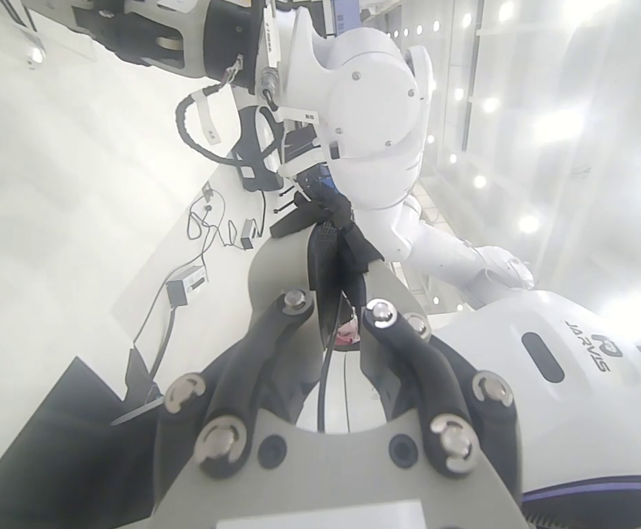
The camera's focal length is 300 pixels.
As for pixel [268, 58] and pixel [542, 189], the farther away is pixel [542, 189].
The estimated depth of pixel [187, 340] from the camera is 168 cm.
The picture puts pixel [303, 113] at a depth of 23 cm.
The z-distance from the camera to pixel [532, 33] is 368 cm.
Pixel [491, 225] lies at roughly 517 cm from the camera.
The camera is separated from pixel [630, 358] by 36 cm.
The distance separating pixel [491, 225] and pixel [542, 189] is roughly 115 cm.
